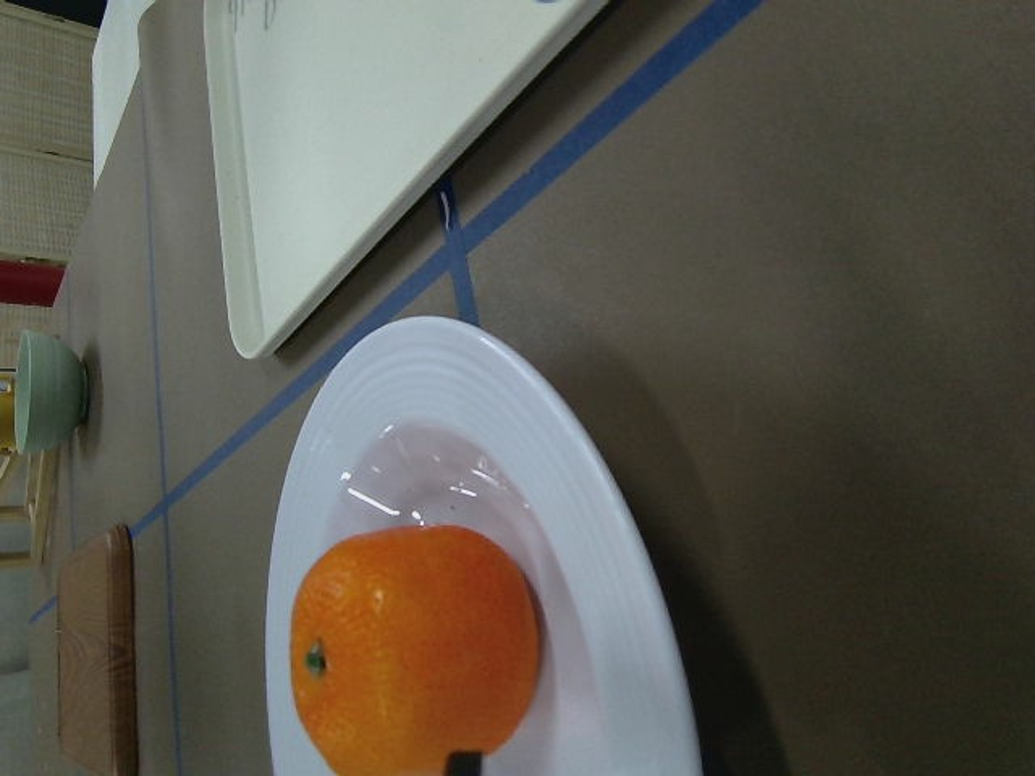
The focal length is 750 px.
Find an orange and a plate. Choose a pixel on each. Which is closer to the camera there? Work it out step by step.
Orange: pixel (414, 631), depth ≈ 17.3 cm
Plate: pixel (432, 427), depth ≈ 21.7 cm
Depths: 17.3 < 21.7
Closer: orange
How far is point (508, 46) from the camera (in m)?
0.238
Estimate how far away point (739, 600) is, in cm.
17.0
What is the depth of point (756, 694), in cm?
16.6
